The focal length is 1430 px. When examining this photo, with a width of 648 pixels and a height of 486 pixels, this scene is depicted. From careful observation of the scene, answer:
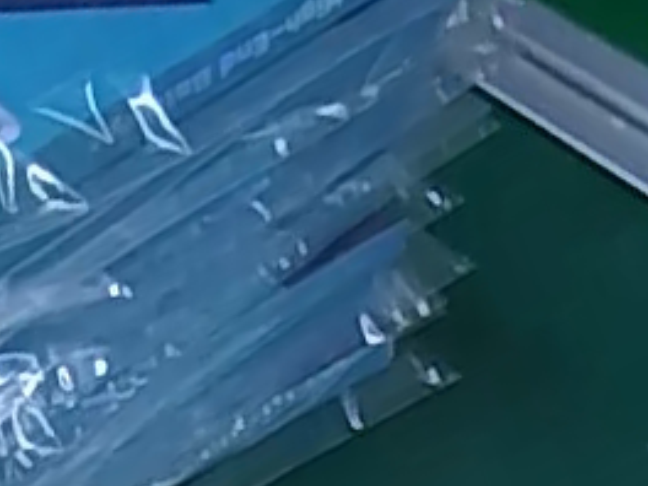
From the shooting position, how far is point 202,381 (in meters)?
0.285

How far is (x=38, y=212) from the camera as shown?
0.210 metres

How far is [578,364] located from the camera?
13.73 inches

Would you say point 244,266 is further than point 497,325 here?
No

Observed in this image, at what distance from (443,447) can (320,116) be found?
0.347ft

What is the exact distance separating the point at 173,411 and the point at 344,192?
55mm

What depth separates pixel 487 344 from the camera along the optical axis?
1.145 ft

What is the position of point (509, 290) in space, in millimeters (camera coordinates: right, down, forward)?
(44, 11, 357)

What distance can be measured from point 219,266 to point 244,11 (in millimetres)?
50

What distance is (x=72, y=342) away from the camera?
240 mm

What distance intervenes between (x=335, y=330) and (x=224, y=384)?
0.119 ft

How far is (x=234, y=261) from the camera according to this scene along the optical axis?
10.44 inches

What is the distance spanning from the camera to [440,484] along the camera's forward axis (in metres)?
0.325

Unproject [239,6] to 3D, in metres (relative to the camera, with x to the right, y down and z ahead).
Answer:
(-0.014, -0.039, 0.237)

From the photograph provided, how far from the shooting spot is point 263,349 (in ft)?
0.988

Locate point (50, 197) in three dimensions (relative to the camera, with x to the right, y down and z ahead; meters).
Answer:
(-0.040, -0.007, 0.209)

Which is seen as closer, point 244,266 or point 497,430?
point 244,266

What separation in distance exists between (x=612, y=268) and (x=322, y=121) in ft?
0.440

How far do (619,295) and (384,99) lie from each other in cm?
12.0

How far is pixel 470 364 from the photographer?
1.138 feet
